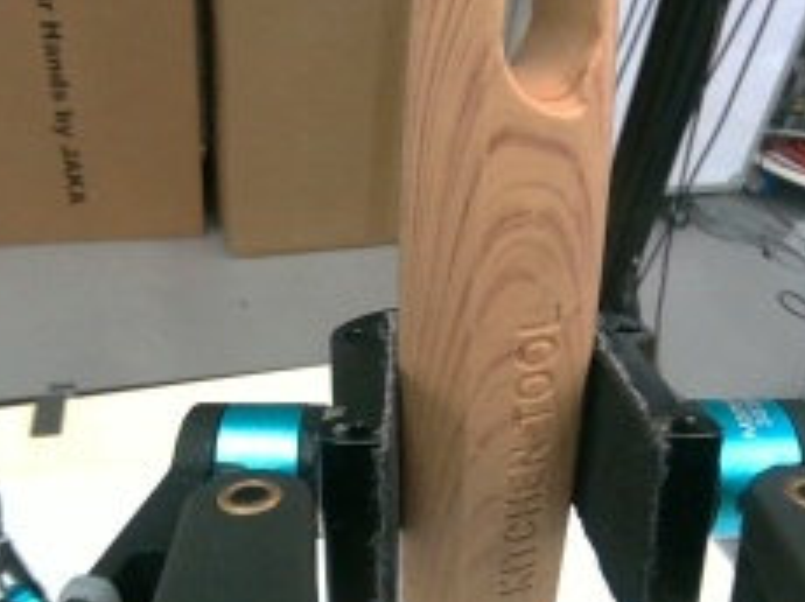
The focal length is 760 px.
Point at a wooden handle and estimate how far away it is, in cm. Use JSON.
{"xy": [505, 148], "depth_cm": 7.8}
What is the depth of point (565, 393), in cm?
9.0
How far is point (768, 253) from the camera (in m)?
2.361
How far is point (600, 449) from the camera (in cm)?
9.1
